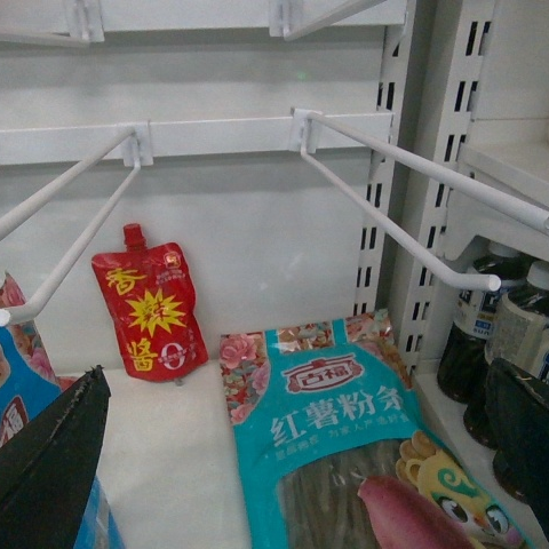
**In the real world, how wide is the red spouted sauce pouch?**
91 mm

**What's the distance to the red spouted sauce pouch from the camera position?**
483 mm

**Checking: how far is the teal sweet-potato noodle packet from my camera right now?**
374 mm

